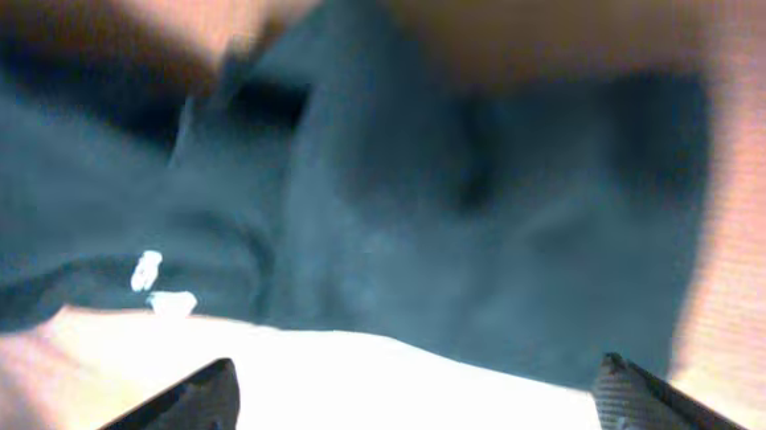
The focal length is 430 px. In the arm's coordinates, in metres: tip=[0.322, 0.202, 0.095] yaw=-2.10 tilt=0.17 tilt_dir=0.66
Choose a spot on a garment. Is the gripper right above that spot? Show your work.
Garment: pixel (352, 199)
Going straight down, the gripper lands at: (452, 233)
Offset right in the image ≈ -0.042 m
Offset up in the image ≈ 0.016 m
Image right, in the arm's axes = (cos(yaw), sin(yaw)) = (cos(-2.10), sin(-2.10)) = (-0.505, -0.863)
Image up, in the arm's axes = (-sin(yaw), cos(yaw)) = (0.863, -0.505)
Move = offset right × image right + offset up × image up = -0.042 × (-0.505, -0.863) + 0.016 × (0.863, -0.505) = (0.035, 0.028) m
New position = tip + move = (0.322, 0.202) + (0.035, 0.028) = (0.357, 0.230) m
Distance to move = √(0.035² + 0.028²) = 0.045 m
Lined up (within 0.02 m)? 0.045 ≥ 0.02, so no
